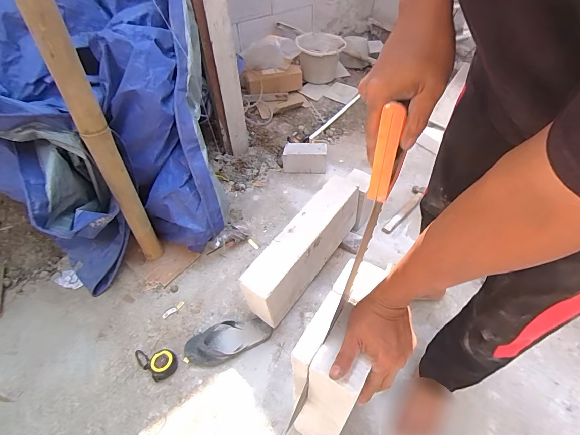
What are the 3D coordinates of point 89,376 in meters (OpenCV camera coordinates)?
(-0.562, 0.446, 0.892)

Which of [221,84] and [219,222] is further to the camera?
[221,84]

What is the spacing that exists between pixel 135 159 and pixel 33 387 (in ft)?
2.25

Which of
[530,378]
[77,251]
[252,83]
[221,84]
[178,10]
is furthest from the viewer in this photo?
[252,83]

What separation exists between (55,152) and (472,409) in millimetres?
1233

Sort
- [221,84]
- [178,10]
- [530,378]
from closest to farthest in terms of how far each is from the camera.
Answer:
[530,378] < [178,10] < [221,84]

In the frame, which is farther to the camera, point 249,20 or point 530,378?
point 249,20

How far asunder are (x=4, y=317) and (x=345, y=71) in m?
1.98

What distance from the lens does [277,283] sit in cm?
83.8

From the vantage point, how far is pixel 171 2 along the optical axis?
1044mm

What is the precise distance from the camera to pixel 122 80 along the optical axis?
0.88m

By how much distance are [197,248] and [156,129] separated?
0.41 meters

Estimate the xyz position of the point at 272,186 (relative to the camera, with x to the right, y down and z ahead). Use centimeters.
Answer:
(-7.5, -13.5, 139.1)

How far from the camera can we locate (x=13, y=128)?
0.75m

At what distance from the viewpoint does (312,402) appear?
518 millimetres

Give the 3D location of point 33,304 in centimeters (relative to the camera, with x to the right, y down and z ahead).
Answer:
(-85.1, 28.9, 105.4)

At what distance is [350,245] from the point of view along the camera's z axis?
114.3 centimetres

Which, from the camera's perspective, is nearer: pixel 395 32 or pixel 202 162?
pixel 395 32

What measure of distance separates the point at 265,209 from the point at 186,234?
0.35 m

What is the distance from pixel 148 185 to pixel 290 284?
0.56 m

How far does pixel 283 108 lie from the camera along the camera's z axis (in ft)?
5.71

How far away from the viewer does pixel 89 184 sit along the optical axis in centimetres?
89.9

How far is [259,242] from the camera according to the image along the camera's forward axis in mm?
1184
